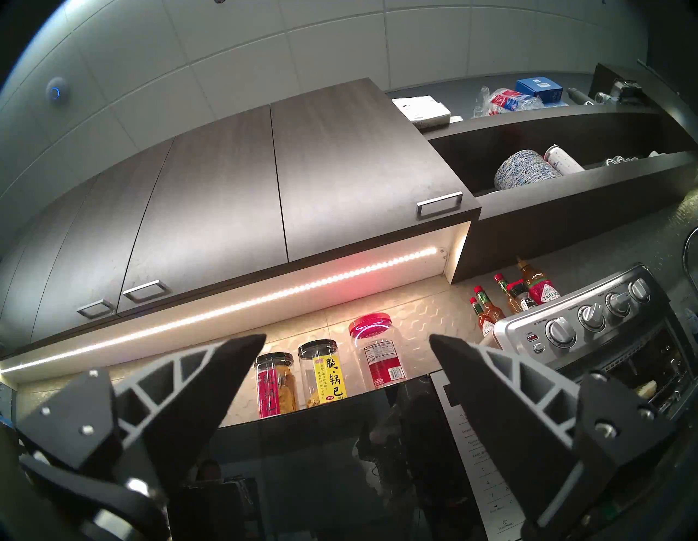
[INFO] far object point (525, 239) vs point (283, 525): Point (525, 239).
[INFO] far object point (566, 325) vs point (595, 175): Point (595, 175).
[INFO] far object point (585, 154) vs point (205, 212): Point (585, 154).
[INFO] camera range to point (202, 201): 74.8 centimeters.
